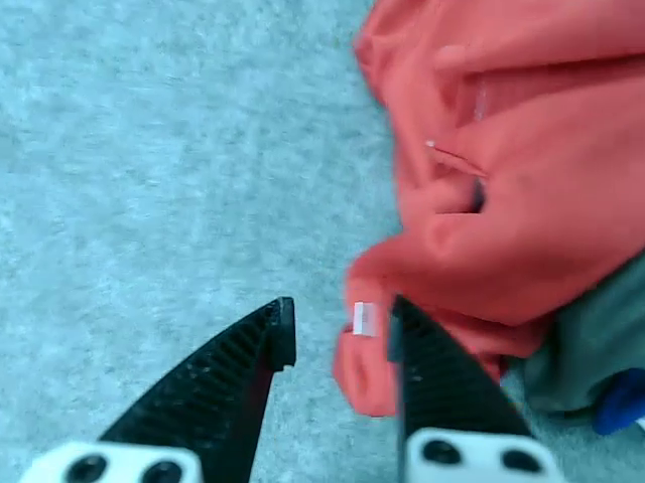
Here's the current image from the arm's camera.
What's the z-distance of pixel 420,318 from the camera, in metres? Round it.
The camera is 0.12 metres from pixel 420,318.
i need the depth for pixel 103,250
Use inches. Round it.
9 inches from the camera.
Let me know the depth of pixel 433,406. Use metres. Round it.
Its depth is about 0.09 metres.
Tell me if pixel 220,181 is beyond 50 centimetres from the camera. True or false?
false
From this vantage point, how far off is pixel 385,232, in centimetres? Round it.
23 centimetres, roughly.
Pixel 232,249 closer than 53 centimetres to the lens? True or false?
true
